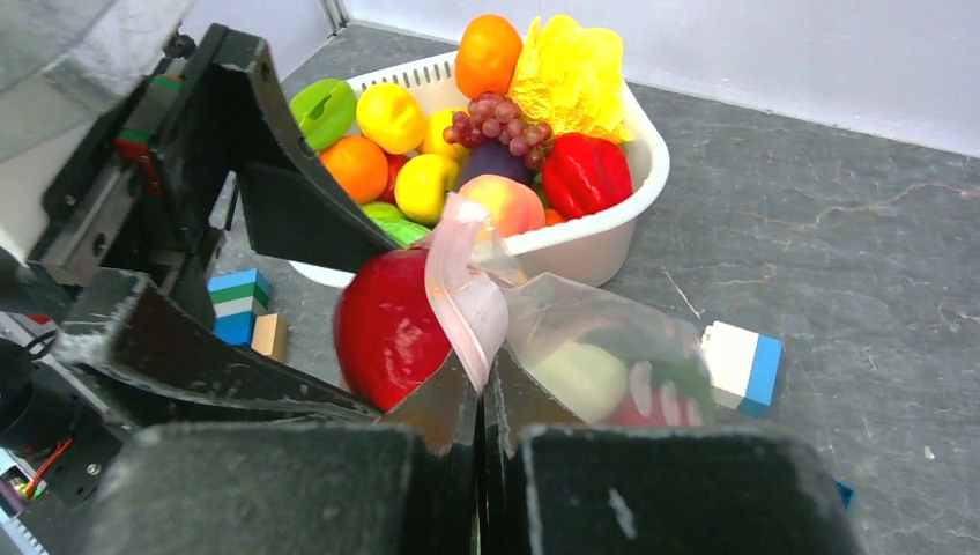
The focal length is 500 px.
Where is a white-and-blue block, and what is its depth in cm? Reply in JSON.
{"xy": [743, 353], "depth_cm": 43.2}
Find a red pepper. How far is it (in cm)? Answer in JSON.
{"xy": [586, 179], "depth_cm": 42.2}
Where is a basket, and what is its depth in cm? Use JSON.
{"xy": [577, 249], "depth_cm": 42.6}
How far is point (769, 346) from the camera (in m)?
0.432
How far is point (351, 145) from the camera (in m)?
0.509
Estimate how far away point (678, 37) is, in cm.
66.1
